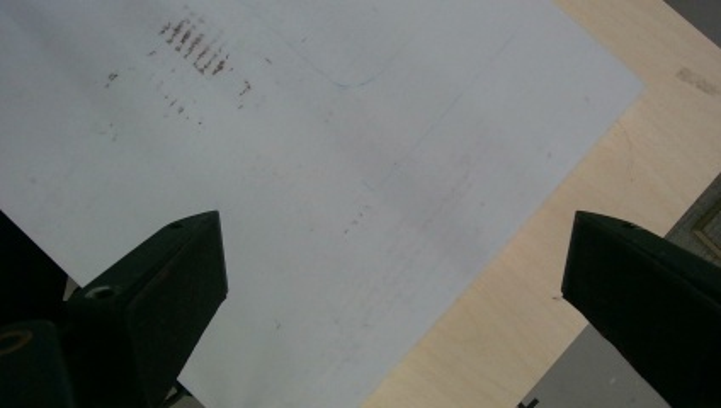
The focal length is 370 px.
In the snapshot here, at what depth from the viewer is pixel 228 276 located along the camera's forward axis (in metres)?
0.342

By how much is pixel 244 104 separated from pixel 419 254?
0.216 metres

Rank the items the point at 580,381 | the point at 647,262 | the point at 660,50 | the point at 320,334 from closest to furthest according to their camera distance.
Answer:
the point at 647,262 < the point at 320,334 < the point at 660,50 < the point at 580,381

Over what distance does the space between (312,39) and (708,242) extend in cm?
122.5

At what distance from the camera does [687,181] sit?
0.364 m

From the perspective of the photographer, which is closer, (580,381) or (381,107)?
(381,107)

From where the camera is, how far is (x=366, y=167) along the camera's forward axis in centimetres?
34.5

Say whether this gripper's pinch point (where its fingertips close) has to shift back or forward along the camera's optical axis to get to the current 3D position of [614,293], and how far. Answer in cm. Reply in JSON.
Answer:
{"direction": "back", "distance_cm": 3.1}

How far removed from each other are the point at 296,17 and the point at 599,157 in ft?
1.065

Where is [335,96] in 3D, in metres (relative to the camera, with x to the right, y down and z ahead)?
(-0.023, -0.101, 0.348)

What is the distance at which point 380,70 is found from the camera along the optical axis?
349 millimetres

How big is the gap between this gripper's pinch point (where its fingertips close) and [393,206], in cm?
23.2

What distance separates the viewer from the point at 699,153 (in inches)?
14.33

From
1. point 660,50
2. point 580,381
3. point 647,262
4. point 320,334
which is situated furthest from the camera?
point 580,381

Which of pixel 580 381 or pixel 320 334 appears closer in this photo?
pixel 320 334

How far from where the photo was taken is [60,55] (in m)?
0.352

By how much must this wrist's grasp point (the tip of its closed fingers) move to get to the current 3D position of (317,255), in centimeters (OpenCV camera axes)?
(-4.8, 4.2, 22.9)

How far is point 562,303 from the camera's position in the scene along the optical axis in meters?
0.358

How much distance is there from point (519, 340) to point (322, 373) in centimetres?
19.1

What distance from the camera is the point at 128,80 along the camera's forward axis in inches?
13.80

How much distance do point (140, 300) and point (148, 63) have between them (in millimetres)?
366

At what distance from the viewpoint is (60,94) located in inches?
13.79

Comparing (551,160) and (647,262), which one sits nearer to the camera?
(647,262)

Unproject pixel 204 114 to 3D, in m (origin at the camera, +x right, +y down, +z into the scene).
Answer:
(-0.147, -0.084, 0.349)

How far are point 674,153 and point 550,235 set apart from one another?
0.150 m

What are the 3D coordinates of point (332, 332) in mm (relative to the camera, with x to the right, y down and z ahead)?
(-25, 118, 338)

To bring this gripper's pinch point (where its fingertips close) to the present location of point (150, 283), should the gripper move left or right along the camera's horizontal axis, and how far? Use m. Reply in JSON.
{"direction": "left", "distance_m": 0.046}
